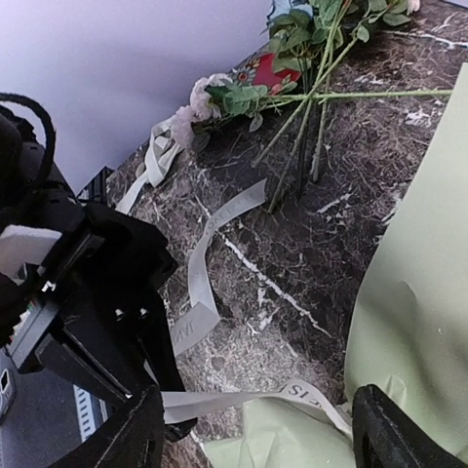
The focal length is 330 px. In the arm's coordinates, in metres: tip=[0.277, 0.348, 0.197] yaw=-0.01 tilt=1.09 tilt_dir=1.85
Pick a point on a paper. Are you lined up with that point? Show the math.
Paper: pixel (466, 307)
Spot straight below the gripper: (369, 410)
Gap right in the image: about 0.075 m
Gap up in the image: about 0.038 m
Image right, in the arm's axes = (cos(yaw), sin(yaw)) = (cos(-0.01), sin(-0.01)) = (1.000, -0.010)
Image up, in the arm's axes = (-sin(yaw), cos(yaw)) = (0.010, 1.000)
Move = gap right * image right + gap up * image up = 0.075 * (1.000, -0.010) + 0.038 * (0.010, 1.000) = (0.075, 0.037) m
Target = tip + move = (0.277, 0.348) + (0.075, 0.037) = (0.352, 0.385) m
Distance to move = sqrt(0.075^2 + 0.037^2) = 0.084 m
Lined up (within 0.02 m)? 0.084 >= 0.02, so no
